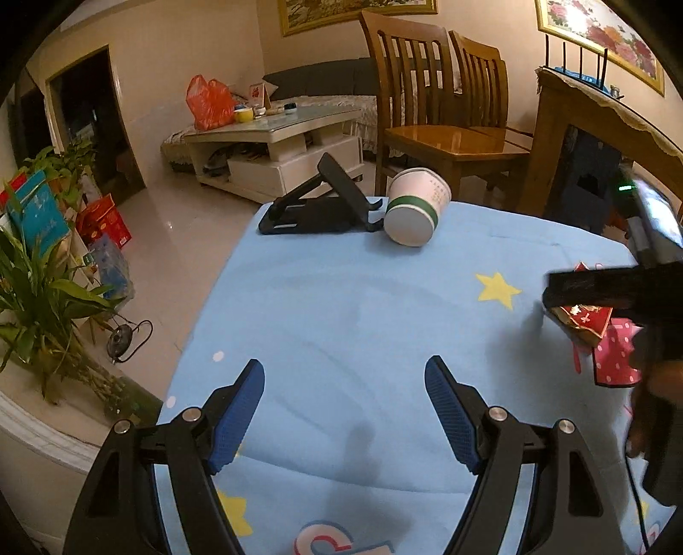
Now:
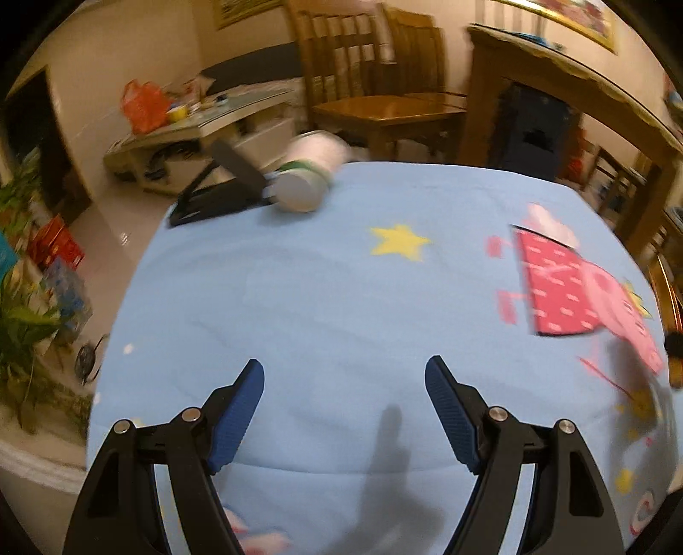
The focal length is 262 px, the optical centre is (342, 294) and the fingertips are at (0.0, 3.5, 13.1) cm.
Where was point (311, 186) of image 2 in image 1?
[423, 224]
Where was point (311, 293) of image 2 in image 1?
[425, 329]
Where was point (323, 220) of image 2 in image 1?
[430, 258]
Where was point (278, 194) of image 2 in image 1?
[387, 223]
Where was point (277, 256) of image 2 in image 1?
[387, 287]
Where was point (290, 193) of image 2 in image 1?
[402, 227]
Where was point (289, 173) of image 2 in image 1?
[404, 207]
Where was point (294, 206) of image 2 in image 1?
[404, 240]
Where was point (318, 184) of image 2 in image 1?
[428, 223]
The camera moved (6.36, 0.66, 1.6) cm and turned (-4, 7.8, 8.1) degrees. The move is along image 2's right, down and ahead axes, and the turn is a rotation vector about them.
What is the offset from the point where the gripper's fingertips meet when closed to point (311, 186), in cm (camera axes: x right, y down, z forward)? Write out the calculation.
Same point in image 1: (423, 224)
Lens distortion: too large to triangulate
Depth by eye ≈ 22.9 cm
Right of the camera ≈ -2.9 cm
Down from the camera ≈ -10.1 cm
From the fingertips = (right, down, depth) − fingertips = (-2.9, -10.1, 22.9) − (0.0, 3.5, 13.1) = (-2.9, -13.6, 9.8) cm
Is that point where the fingertips would close? no
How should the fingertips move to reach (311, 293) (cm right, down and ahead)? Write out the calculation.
Same point in image 1: (425, 329)
Lens distortion: small
With the camera's turn undone = (425, 329) rotated by (4, -7.8, -8.1) degrees = (390, 301)
Disparity in x = 390 − 311 = 79 px
Pixels from centre = 390 − 342 = 48 px
Depth = (focal length × move right − pixels from centre × move ahead) ÷ disparity = (262 × 6.36 − 48 × 1.6) ÷ 79 = (1666.32 − 76.8) ÷ 79 = 1589.52 ÷ 79 = 20.1 cm
Right of the camera = (x − centre x) × depth ÷ focal length = (311 − 342) × 20.1 ÷ 262 = -2.4 cm
Down from the camera = (y − centre y) × depth ÷ focal length = (293 − 294) × 20.1 ÷ 262 = -0.1 cm
From the fingertips = (right, down, depth) − fingertips = (-2.4, -0.1, 20.1) − (0.0, 3.5, 13.1) = (-2.4, -3.6, 7.0) cm
Is that point where the fingertips would close? no
